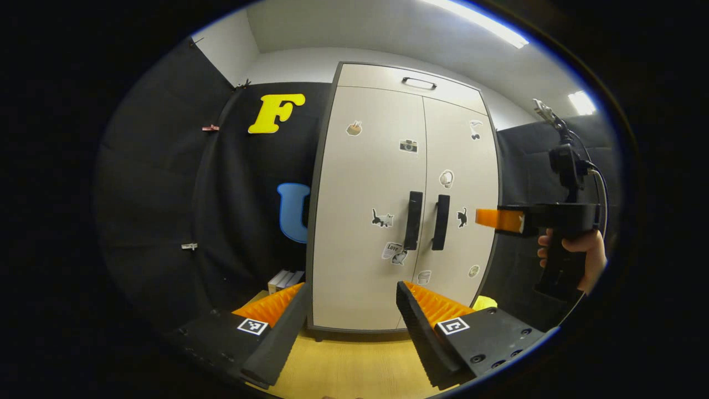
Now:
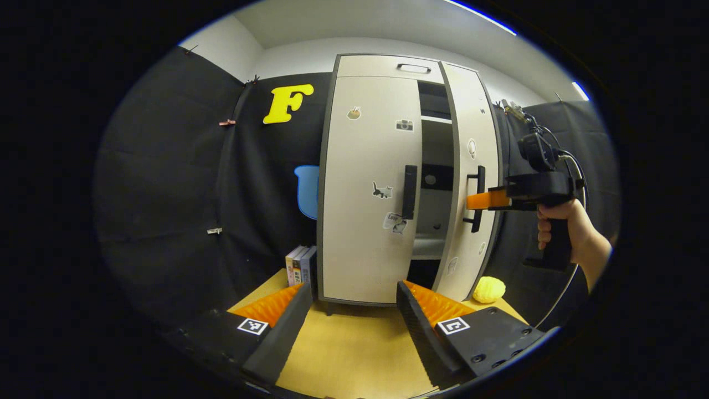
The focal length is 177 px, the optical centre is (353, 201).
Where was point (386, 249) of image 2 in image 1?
[384, 279]
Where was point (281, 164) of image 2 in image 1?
[263, 180]
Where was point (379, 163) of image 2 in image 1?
[379, 186]
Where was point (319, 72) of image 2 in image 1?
[314, 82]
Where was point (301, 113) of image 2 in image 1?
[289, 125]
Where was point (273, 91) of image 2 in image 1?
[263, 98]
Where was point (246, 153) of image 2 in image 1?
[227, 164]
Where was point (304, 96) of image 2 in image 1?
[295, 107]
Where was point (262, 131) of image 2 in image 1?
[246, 141]
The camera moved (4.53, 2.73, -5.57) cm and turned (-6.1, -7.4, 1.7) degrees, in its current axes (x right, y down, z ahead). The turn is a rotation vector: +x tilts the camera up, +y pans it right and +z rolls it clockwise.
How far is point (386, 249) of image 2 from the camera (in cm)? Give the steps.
Same point in image 1: (384, 279)
Lens distortion: too large to triangulate
Depth by eye ≈ 46.8 cm
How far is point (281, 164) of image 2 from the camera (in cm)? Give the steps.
Same point in image 1: (263, 180)
Lens distortion: too large to triangulate
Depth by eye ≈ 88.2 cm
